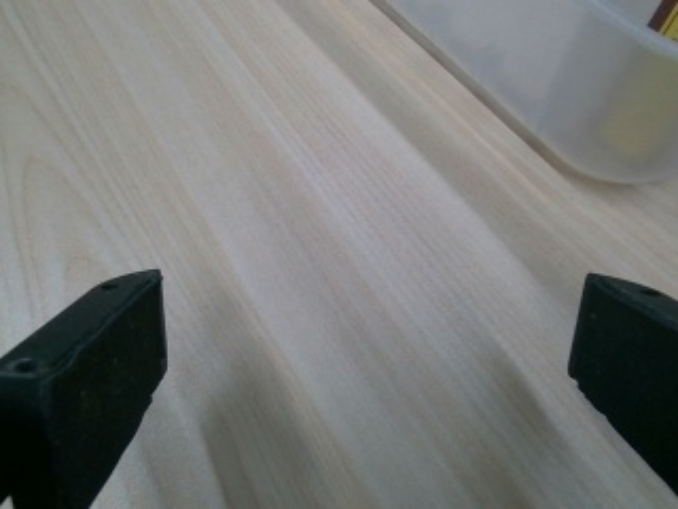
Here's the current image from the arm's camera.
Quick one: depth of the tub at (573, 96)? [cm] approximately 12.0 cm
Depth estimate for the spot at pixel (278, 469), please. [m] approximately 0.103 m
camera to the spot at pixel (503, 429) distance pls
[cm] approximately 10.8 cm
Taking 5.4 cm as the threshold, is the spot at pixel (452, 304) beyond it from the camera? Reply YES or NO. YES
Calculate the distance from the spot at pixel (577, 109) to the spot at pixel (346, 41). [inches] approximately 3.4 in
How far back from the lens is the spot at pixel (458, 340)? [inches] approximately 4.6 in
